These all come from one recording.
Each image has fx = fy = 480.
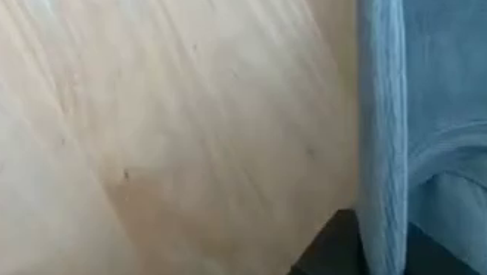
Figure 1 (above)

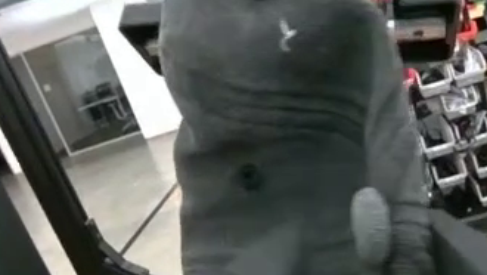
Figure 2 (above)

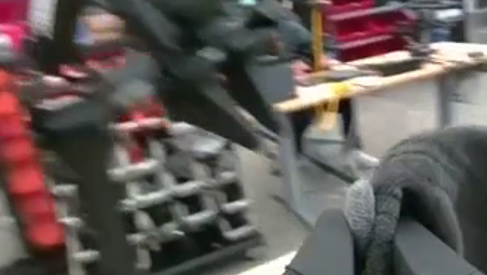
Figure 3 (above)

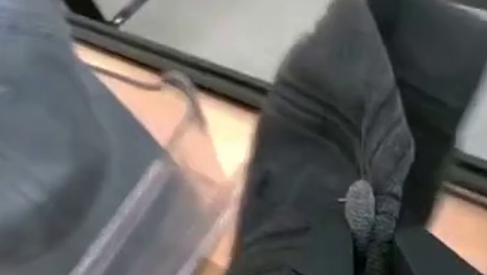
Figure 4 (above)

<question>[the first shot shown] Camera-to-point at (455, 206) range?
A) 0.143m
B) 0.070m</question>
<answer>A)</answer>
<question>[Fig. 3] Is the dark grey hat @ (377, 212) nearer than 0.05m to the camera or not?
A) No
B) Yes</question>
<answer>A)</answer>
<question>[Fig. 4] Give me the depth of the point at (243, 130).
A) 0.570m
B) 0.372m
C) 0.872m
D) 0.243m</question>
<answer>B)</answer>
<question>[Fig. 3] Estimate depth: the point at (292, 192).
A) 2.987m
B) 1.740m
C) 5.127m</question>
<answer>A)</answer>
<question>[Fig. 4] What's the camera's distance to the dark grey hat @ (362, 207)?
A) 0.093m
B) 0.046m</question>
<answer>A)</answer>
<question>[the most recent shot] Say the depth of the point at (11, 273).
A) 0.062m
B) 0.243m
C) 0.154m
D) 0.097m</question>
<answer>B)</answer>
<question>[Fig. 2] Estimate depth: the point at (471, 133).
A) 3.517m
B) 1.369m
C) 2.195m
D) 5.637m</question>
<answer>C)</answer>
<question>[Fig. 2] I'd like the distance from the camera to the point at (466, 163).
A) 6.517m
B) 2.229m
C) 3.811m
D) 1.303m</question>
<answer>B)</answer>
